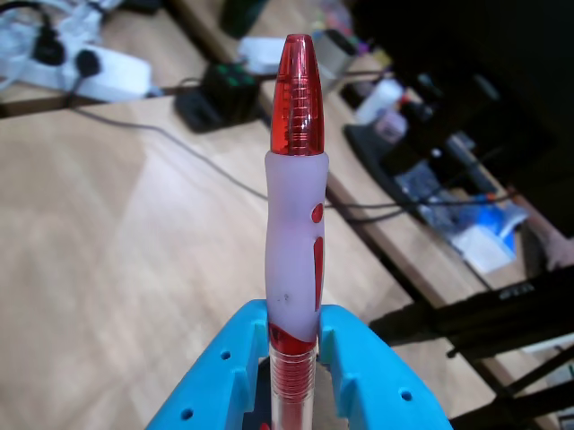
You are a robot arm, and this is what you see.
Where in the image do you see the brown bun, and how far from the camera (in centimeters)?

I don't see any brown bun in this image.

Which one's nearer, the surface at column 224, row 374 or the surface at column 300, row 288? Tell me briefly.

The surface at column 224, row 374 is closer to the camera.

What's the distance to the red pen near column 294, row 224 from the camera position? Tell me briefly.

About 11cm.

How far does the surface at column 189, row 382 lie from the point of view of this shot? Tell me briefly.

Estimated at 9cm.

